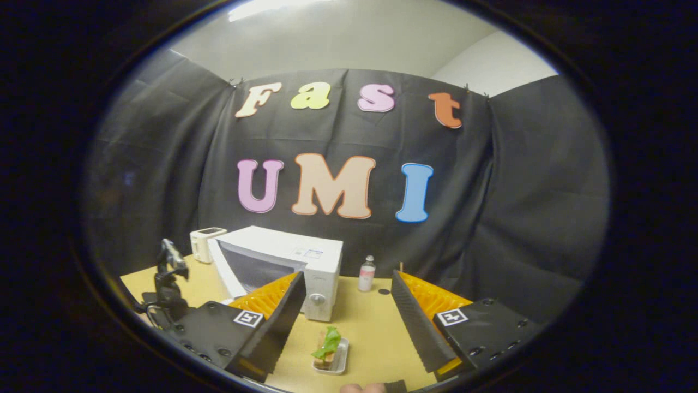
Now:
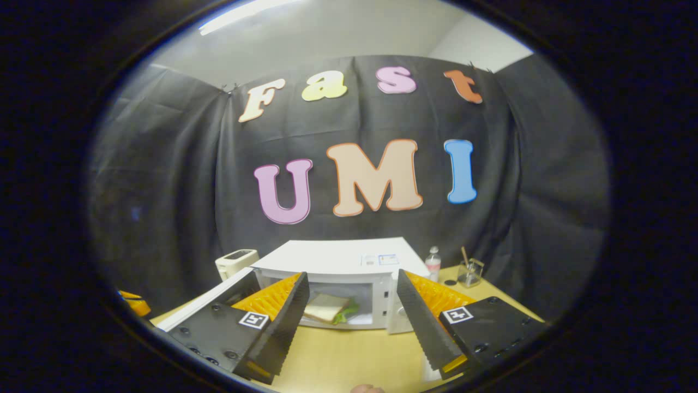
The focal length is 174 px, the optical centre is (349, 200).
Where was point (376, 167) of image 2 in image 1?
[334, 177]
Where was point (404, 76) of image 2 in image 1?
[386, 94]
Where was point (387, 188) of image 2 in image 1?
[341, 197]
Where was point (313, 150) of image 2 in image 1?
[287, 154]
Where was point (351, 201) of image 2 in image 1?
[308, 203]
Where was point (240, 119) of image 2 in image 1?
[236, 114]
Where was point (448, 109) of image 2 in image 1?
[419, 132]
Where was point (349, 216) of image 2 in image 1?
[304, 215]
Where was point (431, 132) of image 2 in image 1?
[393, 153]
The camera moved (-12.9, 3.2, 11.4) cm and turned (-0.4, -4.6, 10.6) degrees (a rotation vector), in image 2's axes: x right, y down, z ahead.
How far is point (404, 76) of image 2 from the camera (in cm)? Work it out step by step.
Match in image 1: (386, 94)
Lens distortion: too large to triangulate
Estimated depth ≈ 61.0 cm
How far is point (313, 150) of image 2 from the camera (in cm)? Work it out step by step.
Match in image 1: (287, 154)
Lens distortion: too large to triangulate
Estimated depth ≈ 68.4 cm
